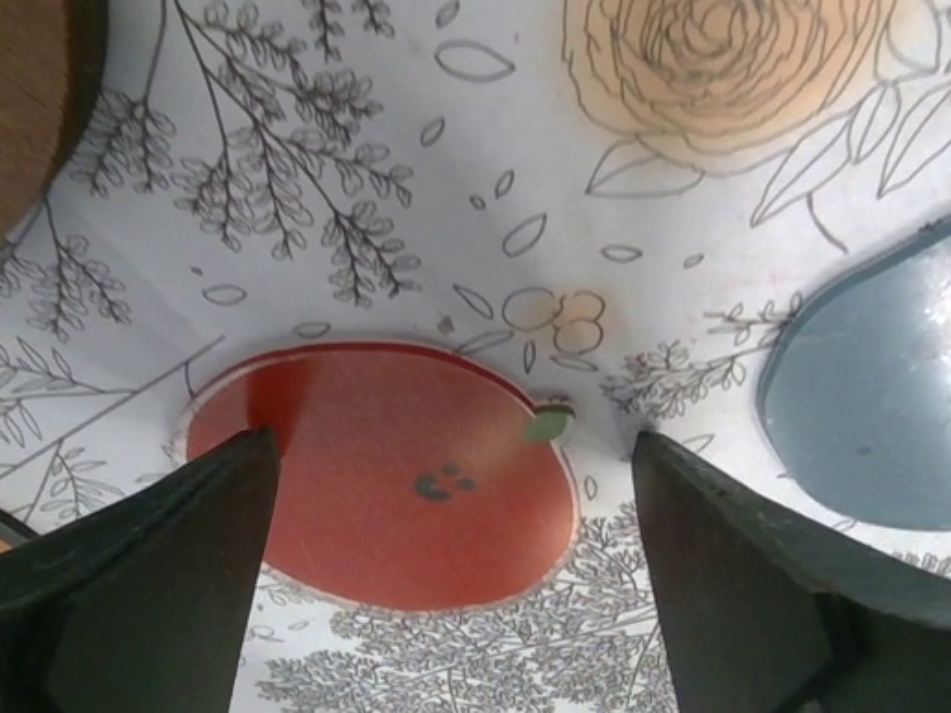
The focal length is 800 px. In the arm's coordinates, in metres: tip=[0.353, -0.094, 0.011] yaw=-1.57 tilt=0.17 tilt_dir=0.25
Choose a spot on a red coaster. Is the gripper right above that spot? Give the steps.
Red coaster: at (423, 507)
Going straight down, the gripper lands at: (452, 442)
Offset right in the picture ~ -0.006 m
Offset up in the picture ~ -0.020 m
Picture right, in the arm's axes = (cos(yaw), sin(yaw)) = (cos(-1.57), sin(-1.57)) = (0.001, -1.000)
Picture up, in the arm's axes = (-sin(yaw), cos(yaw)) = (1.000, 0.001)
Move = offset right * picture right + offset up * picture up = -0.006 * (0.001, -1.000) + (-0.020) * (1.000, 0.001) = (-0.020, 0.006) m
Target = tip + move = (0.353, -0.094) + (-0.020, 0.006) = (0.333, -0.088) m
Distance to move = sqrt((-0.020)**2 + 0.006**2) = 0.021 m
Lined up (within 0.02 m)? 0.021 >= 0.02, so no
